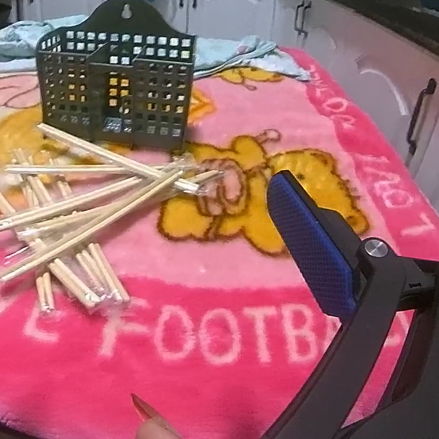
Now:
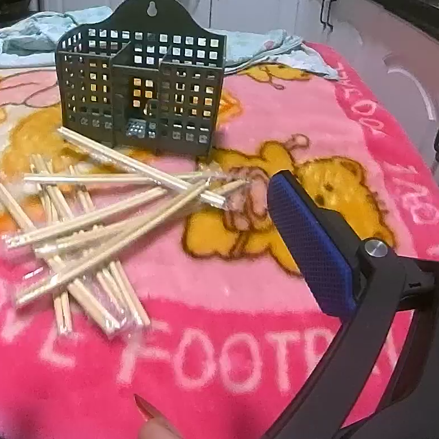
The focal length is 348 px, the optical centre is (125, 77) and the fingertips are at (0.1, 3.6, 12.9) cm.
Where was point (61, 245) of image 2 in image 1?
[41, 228]
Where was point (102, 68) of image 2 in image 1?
[80, 67]
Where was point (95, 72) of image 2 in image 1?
[73, 71]
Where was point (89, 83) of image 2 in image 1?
[68, 81]
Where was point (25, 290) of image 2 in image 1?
[7, 270]
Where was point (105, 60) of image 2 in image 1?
[83, 59]
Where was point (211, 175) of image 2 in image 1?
[184, 165]
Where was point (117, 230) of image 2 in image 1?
[95, 214]
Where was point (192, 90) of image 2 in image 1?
[165, 87]
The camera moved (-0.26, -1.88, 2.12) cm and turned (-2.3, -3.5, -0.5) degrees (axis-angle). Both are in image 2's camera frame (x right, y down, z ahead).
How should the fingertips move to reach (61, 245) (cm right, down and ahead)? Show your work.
Same point in image 1: (41, 228)
Lens distortion: too large to triangulate
Estimated depth ~ 23.8 cm
Right of the camera ~ -4.9 cm
Down from the camera ~ 12.7 cm
Offset = (right, down, depth) - fingertips = (-4.9, 12.7, 23.8) - (0.1, 3.6, 12.9) = (-5.0, 9.1, 10.9) cm
Between the fingers? no
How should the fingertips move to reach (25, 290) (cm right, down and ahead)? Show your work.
Same point in image 1: (7, 270)
Lens distortion: too large to triangulate
Estimated depth ~ 19.5 cm
Right of the camera ~ -6.8 cm
Down from the camera ~ 14.3 cm
Offset = (right, down, depth) - fingertips = (-6.8, 14.3, 19.5) - (0.1, 3.6, 12.9) = (-6.9, 10.7, 6.6) cm
Between the fingers? no
